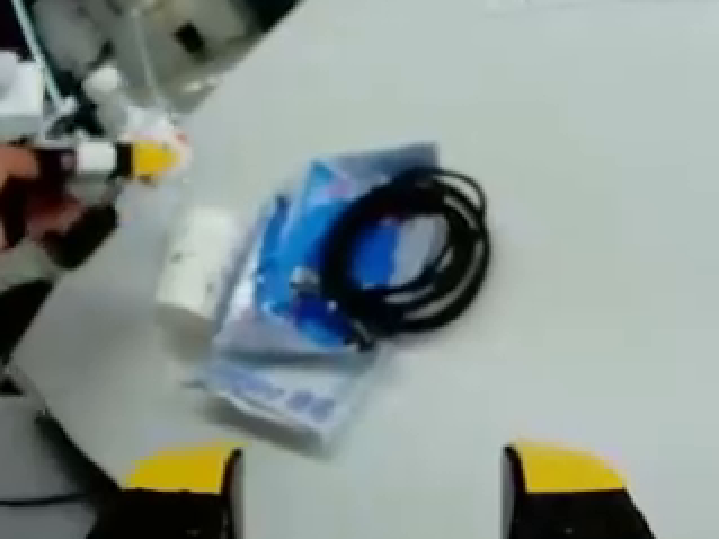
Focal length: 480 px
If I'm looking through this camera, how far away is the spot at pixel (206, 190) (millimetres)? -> The spot at pixel (206, 190) sits about 487mm away.
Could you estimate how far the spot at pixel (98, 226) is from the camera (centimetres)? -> It's 53.4cm away.
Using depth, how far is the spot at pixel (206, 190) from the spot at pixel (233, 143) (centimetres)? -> ~8.2cm
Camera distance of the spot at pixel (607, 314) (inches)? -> Looks like 8.5in.
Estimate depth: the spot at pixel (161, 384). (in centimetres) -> 32.4cm or so.
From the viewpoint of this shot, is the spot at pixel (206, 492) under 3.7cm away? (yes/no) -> no
